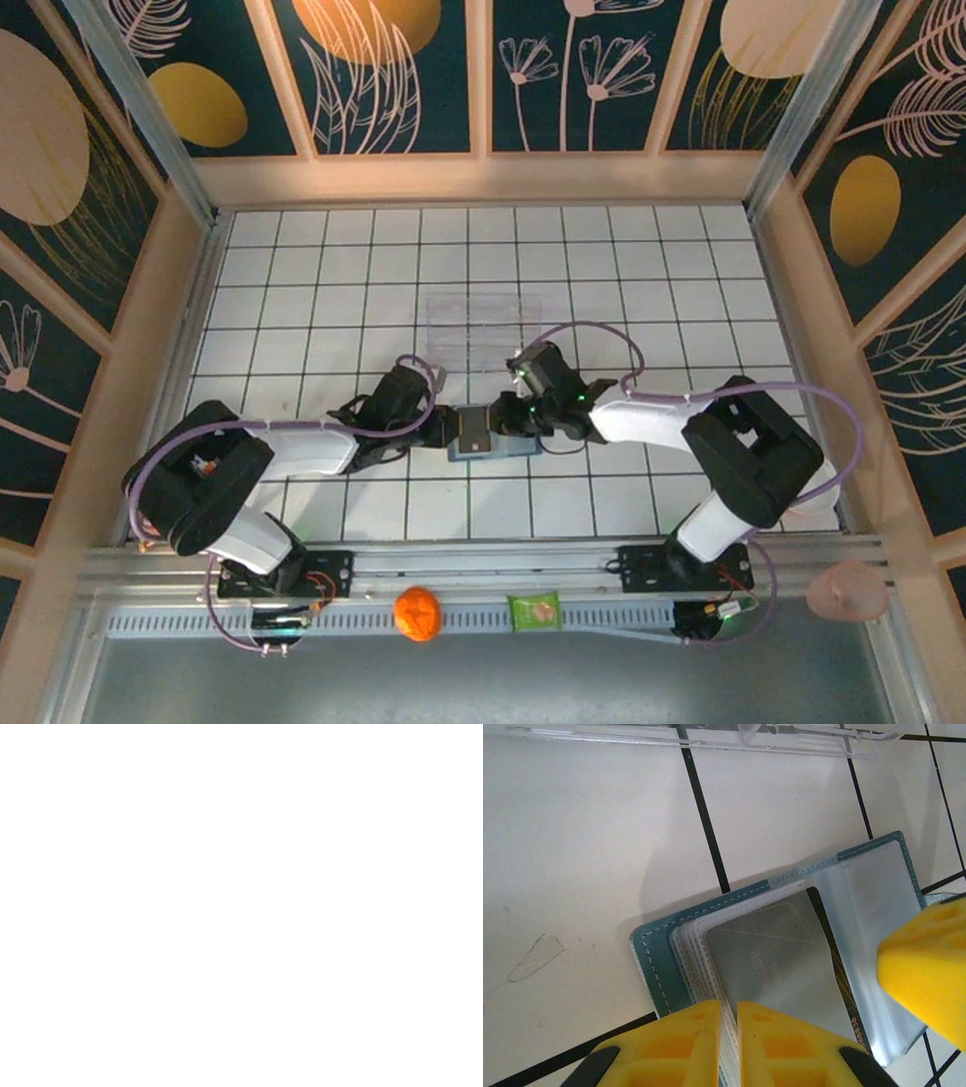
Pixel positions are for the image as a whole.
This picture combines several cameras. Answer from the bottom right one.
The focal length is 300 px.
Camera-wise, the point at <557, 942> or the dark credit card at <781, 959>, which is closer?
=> The point at <557, 942>.
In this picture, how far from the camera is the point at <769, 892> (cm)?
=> Around 11.1 centimeters.
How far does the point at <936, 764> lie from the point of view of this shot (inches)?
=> Around 8.4 inches.
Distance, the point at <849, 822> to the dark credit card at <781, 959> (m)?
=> Around 0.091 meters.
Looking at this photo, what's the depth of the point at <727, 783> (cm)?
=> Around 12.1 centimeters.
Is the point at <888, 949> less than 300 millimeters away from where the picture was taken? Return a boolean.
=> True
